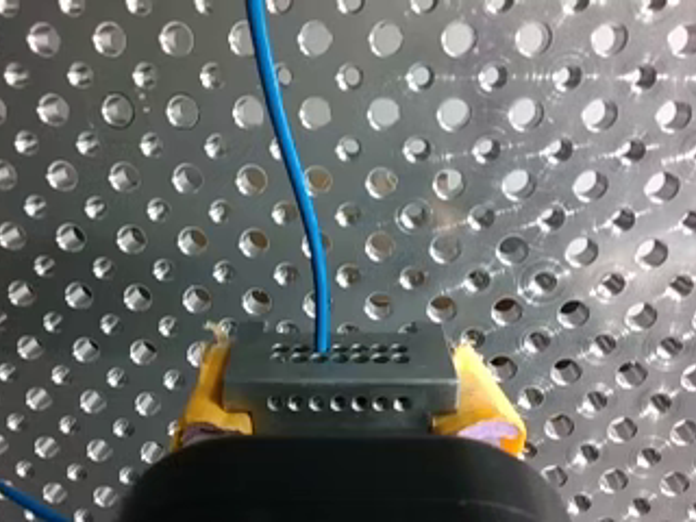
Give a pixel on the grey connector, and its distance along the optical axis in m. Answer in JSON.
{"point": [340, 381], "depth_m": 0.113}
